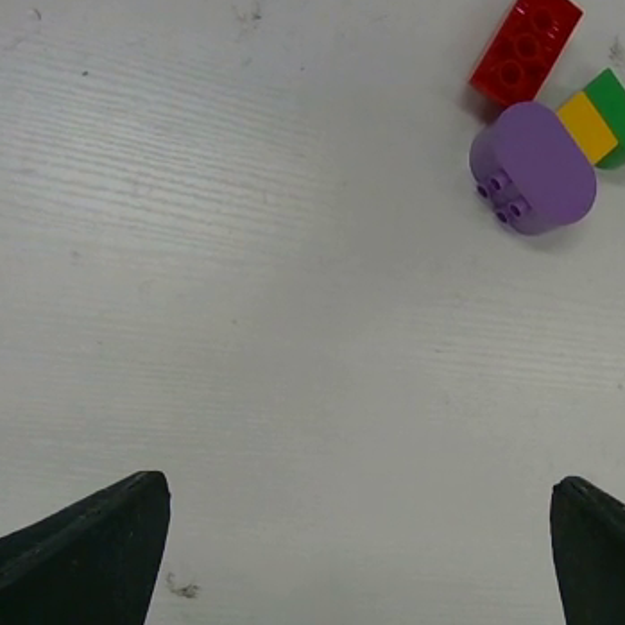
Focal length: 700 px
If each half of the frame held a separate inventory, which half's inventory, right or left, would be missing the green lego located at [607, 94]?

Left

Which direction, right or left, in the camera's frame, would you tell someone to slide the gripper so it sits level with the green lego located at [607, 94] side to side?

Right

